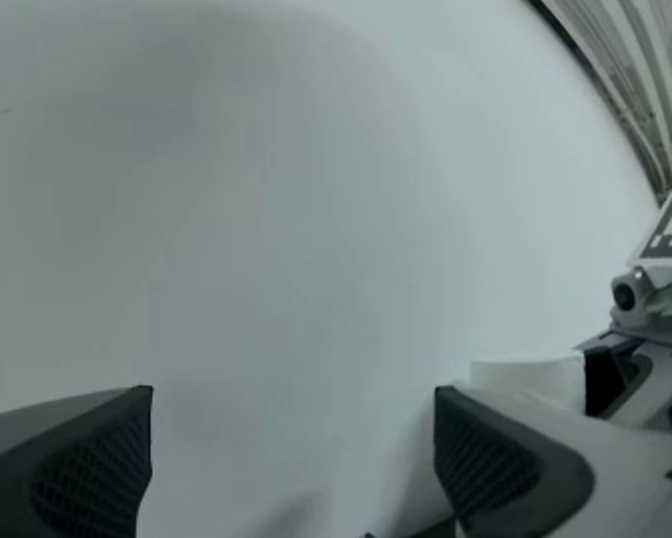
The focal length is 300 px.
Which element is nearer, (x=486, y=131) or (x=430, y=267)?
(x=430, y=267)

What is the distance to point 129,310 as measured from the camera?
100 millimetres

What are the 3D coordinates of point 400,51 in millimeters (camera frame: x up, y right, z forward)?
(195, 63, 236)

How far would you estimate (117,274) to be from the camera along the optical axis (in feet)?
0.33

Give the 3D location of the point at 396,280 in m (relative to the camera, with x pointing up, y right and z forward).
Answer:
(-0.006, 0.035, 0.174)

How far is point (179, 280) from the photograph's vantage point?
113 mm

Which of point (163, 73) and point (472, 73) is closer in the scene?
point (163, 73)

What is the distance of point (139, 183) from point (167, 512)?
0.451ft

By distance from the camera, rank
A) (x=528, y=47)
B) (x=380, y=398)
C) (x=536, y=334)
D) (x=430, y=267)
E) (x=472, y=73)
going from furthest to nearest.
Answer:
(x=528, y=47), (x=472, y=73), (x=536, y=334), (x=430, y=267), (x=380, y=398)

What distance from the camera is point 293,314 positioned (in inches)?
5.42

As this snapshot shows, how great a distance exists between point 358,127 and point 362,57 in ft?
0.25

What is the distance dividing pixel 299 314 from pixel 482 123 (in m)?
0.28

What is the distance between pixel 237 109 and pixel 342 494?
20.4 cm

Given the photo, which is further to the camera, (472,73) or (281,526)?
(472,73)

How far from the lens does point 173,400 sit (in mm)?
103

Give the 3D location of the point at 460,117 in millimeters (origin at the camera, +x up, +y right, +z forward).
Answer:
(140, 120, 259)

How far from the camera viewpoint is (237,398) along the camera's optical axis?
0.383 feet

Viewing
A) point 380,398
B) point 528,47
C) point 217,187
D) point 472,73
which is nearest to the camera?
point 217,187

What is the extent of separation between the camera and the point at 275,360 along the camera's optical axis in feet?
0.42

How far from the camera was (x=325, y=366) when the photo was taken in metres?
0.14

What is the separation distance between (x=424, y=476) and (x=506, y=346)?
0.386 ft

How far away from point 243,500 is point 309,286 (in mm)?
101

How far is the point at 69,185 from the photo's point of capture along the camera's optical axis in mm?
93
